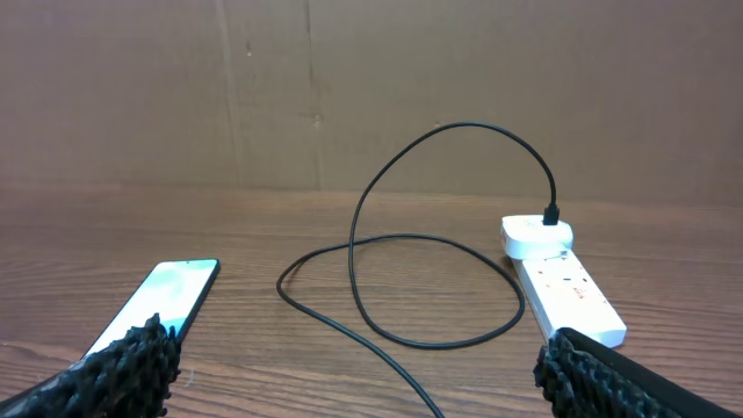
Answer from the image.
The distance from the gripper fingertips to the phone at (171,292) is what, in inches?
Estimated at 14.5 inches.
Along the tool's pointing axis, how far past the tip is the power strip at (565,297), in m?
It's 0.207 metres.
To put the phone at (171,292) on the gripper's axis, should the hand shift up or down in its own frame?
To aim directly at the phone at (171,292), the end effector must shift, in its own frame, down.
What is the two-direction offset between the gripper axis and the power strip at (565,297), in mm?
The gripper should go 179 millimetres right and 146 millimetres down.
